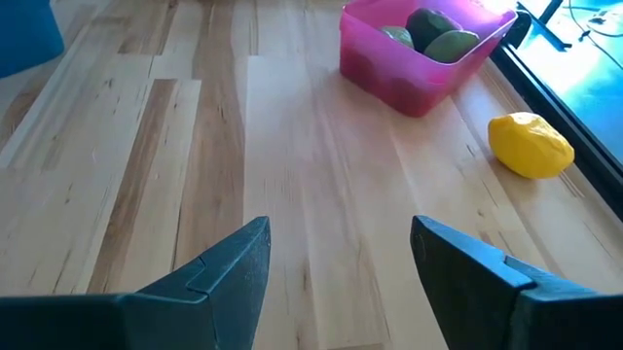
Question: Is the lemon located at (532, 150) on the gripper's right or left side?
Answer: right

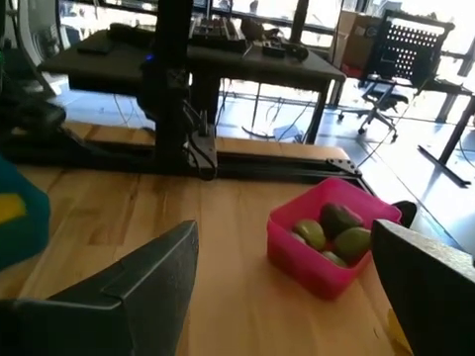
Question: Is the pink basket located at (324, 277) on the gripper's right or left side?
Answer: right

